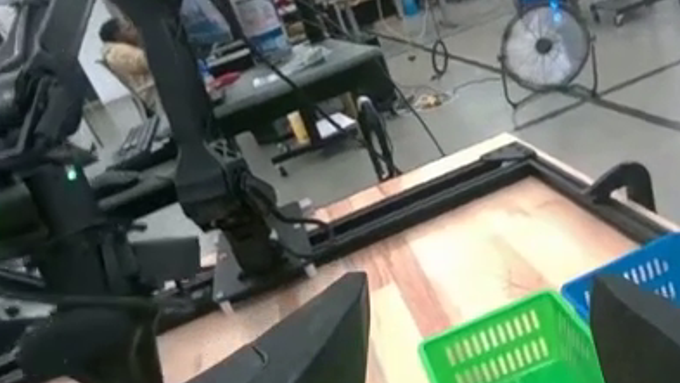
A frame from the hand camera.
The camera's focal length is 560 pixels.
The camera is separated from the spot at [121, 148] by 129.7 centimeters.
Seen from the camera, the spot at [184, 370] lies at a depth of 61.0 centimeters.
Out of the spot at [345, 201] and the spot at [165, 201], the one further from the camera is the spot at [165, 201].
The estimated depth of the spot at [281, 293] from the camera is 67.5 centimeters.
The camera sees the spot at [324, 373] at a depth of 7.6 centimeters.
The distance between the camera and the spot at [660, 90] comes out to 274.6 centimeters.
